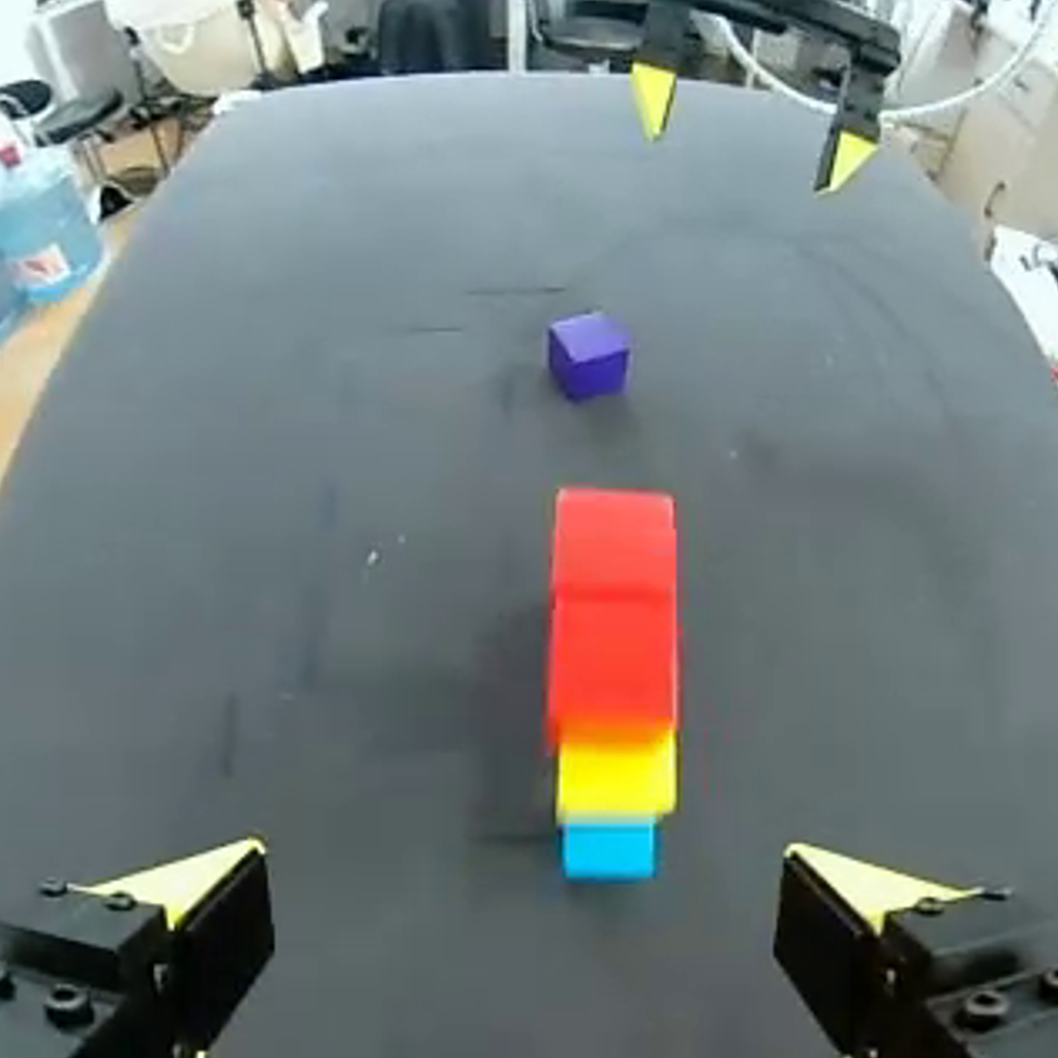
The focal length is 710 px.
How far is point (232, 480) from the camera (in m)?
0.333
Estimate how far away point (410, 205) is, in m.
0.438
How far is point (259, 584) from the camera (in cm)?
30.8
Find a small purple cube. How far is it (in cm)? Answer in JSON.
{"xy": [590, 349], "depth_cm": 33.0}
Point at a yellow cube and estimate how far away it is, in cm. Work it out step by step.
Position in the image: (617, 781)
Endpoints: (559, 778), (673, 774)
Size in the image = √((673 − 559)² + (778 − 774)²) = 114 px
Physical size ≈ 3.1 cm
Depth = focal length × physical size ÷ size in the image = 710 × 3.1 ÷ 114 = 19.3 cm
